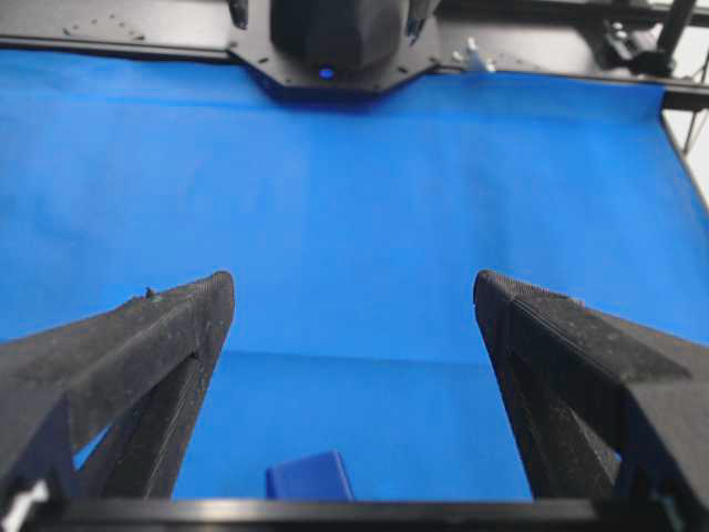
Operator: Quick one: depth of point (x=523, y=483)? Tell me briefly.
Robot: In this image, the depth of point (x=523, y=483) is roughly 40.0 cm.
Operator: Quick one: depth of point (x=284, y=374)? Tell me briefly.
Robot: In this image, the depth of point (x=284, y=374) is roughly 43.8 cm.
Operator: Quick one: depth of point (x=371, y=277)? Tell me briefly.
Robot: In this image, the depth of point (x=371, y=277) is roughly 49.7 cm.
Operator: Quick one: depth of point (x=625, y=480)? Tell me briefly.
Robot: In this image, the depth of point (x=625, y=480) is roughly 9.0 cm.
